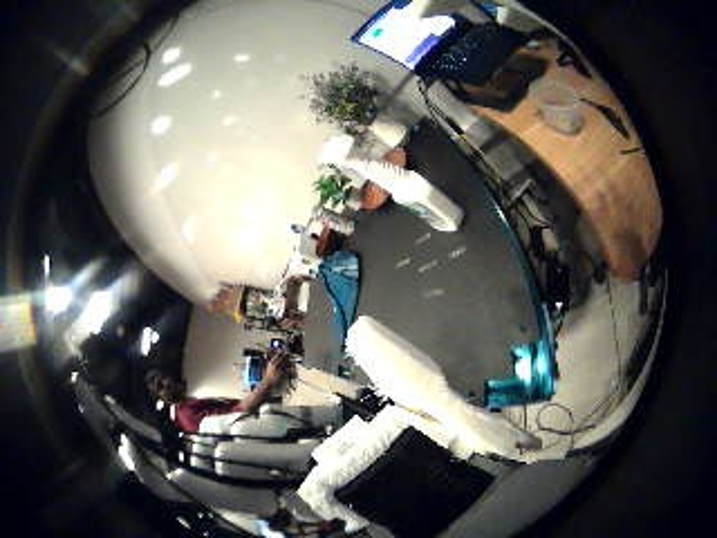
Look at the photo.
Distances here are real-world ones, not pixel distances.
Estimate the distance that separates the point at (375, 247) and the point at (476, 353).
Answer: 43.1 cm
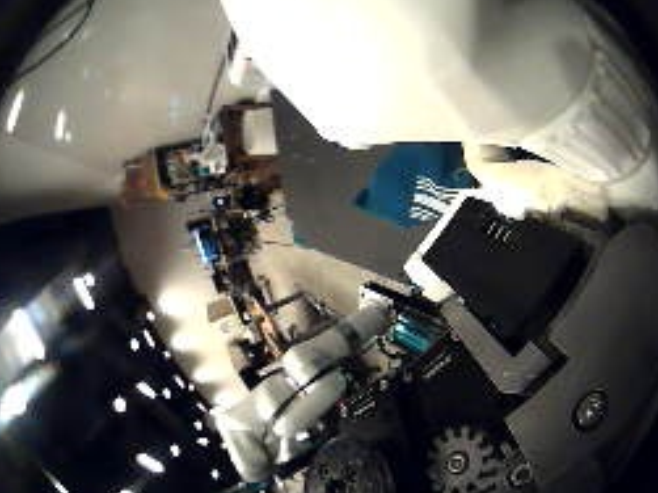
Estimate the distance that separates the point at (321, 197) and the point at (239, 253).
Answer: 449.3 cm
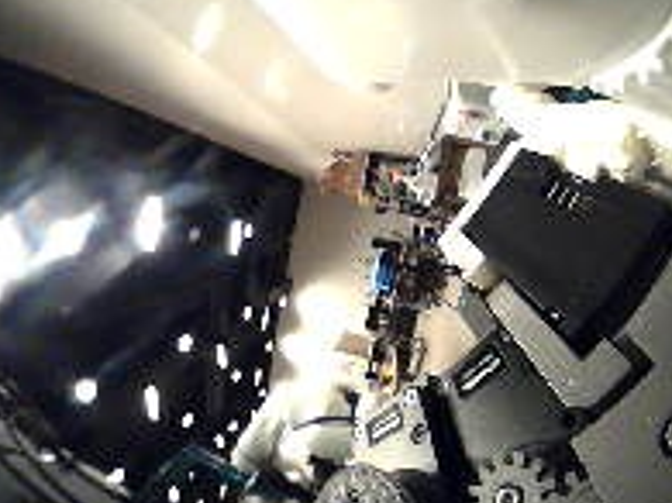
Estimate the distance that separates the point at (208, 63) and the point at (208, 43).
Answer: 24.0 cm
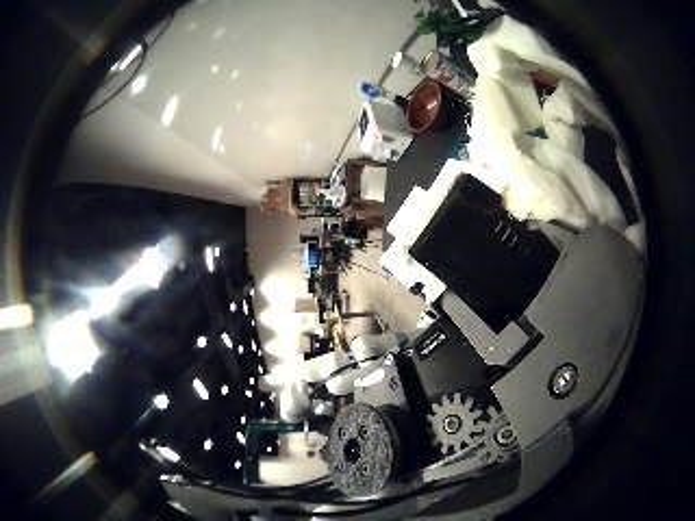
Estimate the distance that separates the point at (300, 246) and the point at (300, 261).
Answer: 51.1 cm
